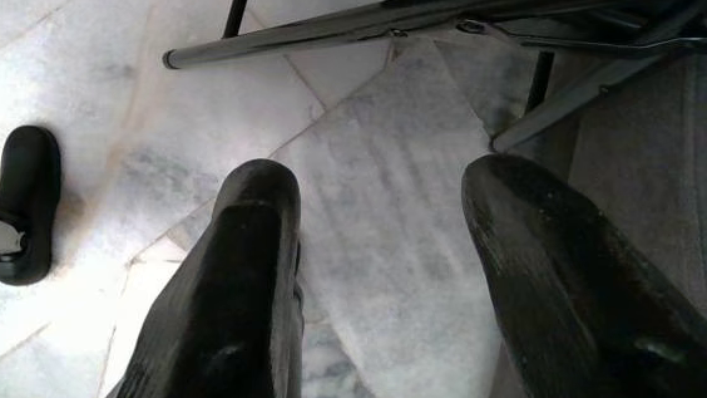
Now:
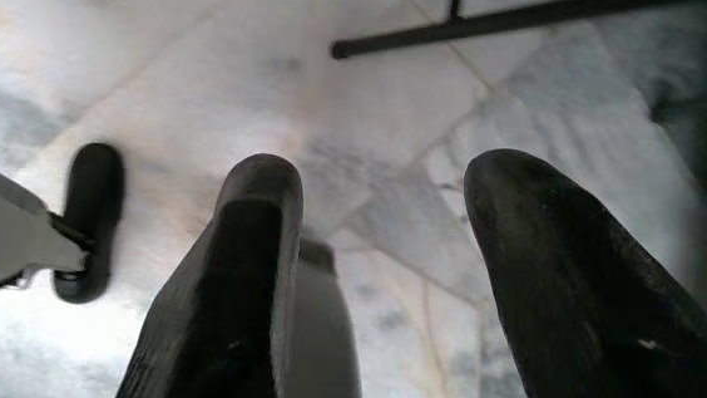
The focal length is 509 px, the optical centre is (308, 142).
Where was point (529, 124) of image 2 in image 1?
[364, 147]
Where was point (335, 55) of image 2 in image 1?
[169, 65]
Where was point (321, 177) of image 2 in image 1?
[147, 186]
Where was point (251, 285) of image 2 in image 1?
on the gripper
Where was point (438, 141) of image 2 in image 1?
[269, 157]
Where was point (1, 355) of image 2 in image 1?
out of view
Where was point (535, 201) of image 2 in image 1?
on the gripper
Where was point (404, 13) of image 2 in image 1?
[243, 27]
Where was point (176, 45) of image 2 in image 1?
[14, 45]
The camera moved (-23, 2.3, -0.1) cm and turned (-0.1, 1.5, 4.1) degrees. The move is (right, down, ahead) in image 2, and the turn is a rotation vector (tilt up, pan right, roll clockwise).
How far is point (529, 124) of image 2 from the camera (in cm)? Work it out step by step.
In image 1: (364, 147)
Lens distortion: small
Corrected for the turn = (364, 147) rotated by (0.1, -1.5, -4.1) degrees = (351, 143)
Shift in x = 351 − 529 = -178 px
Pixels from centre = 351 − 308 = 43 px
Depth = (focal length × move right − pixels from centre × move ahead) ÷ shift = (509 × (-23) − 43 × (-0.1)) ÷ (-178) = (-11707 − (-4.3)) ÷ (-178) = -11702.7 ÷ (-178) = 65.7 cm
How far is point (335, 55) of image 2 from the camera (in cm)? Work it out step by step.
In image 1: (169, 65)
Lens distortion: small
Corrected for the turn = (169, 65) rotated by (0.1, -1.5, -4.1) degrees = (149, 74)
Shift in x = 149 − 335 = -186 px
Pixels from centre = 149 − 308 = -159 px
Depth = (focal length × move right − pixels from centre × move ahead) ÷ shift = (509 × (-23) − (-159) × (-0.1)) ÷ (-186) = (-11707 − 15.9) ÷ (-186) = -11722.9 ÷ (-186) = 63.0 cm
